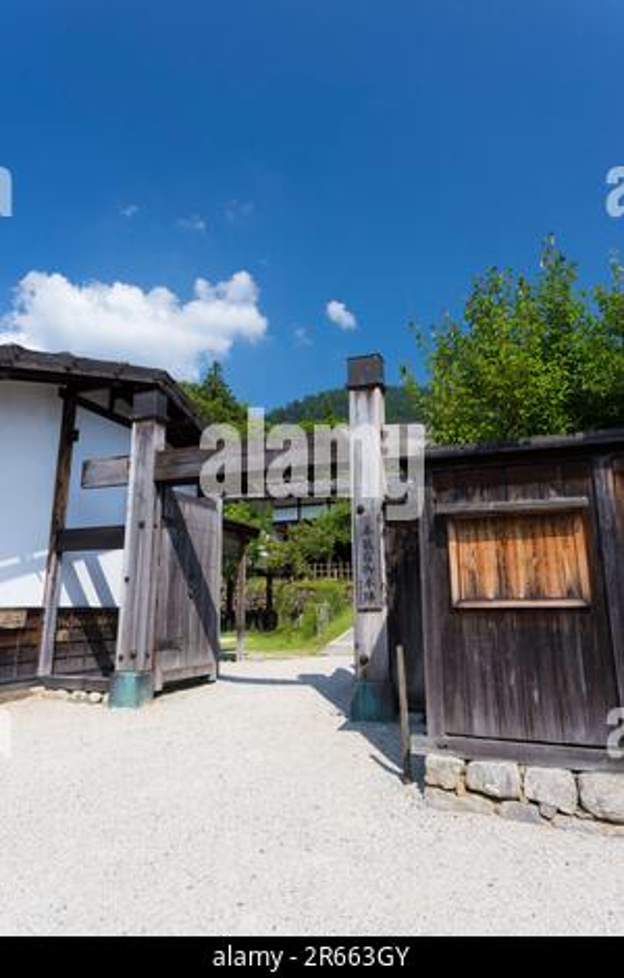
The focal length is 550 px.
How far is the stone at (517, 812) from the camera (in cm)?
419.1
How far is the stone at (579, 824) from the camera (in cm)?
401.2
